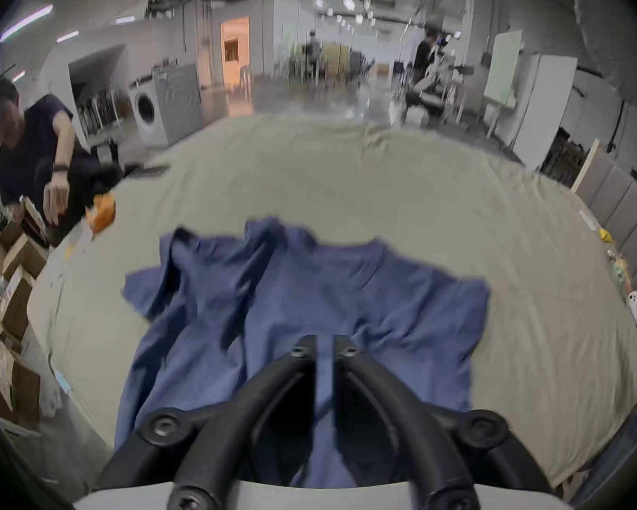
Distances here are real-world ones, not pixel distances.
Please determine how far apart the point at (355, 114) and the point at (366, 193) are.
about 289.4 cm

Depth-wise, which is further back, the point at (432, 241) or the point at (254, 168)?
the point at (254, 168)

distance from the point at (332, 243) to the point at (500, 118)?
about 459.1 cm

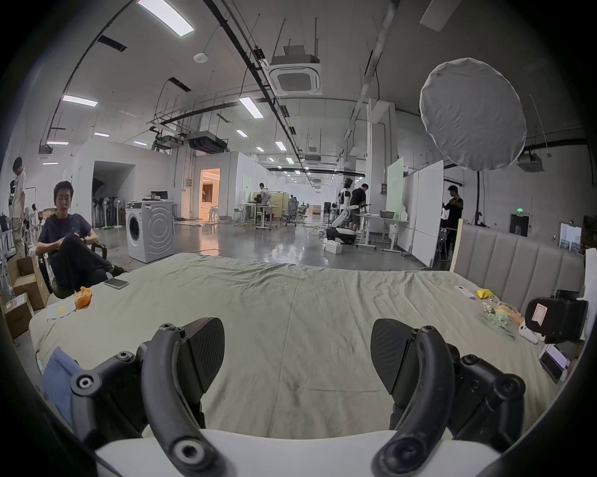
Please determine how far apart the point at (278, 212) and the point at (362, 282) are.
about 627.3 cm

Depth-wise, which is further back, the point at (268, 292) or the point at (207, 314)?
the point at (268, 292)

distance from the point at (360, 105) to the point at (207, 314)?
about 624.6 cm

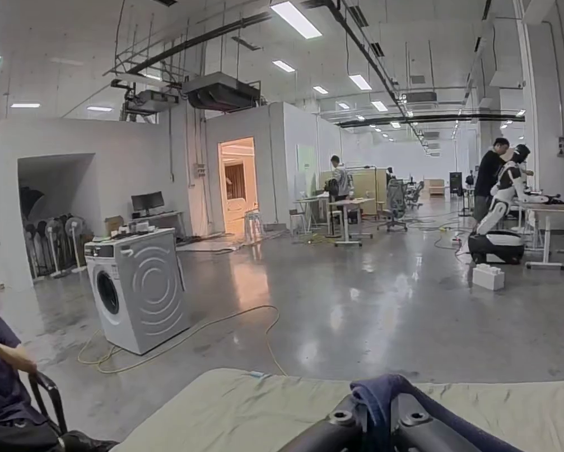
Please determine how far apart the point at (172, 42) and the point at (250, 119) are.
about 255.1 cm

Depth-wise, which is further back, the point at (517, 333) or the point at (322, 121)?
the point at (322, 121)

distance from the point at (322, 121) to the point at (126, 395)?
about 729.2 cm

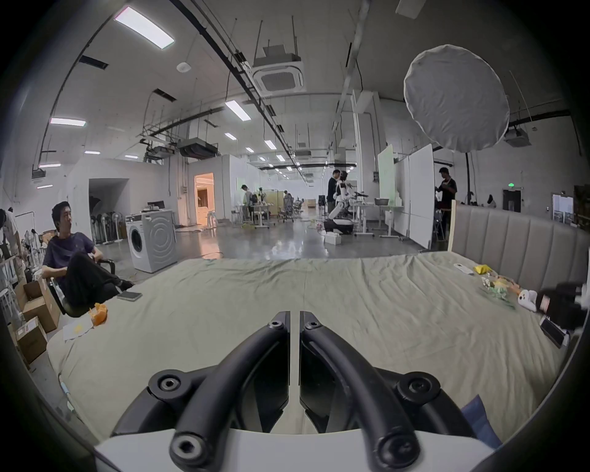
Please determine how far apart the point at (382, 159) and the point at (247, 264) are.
about 444.5 cm

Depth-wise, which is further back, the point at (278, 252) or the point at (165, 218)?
the point at (278, 252)

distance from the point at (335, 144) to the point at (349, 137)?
about 74.9 cm

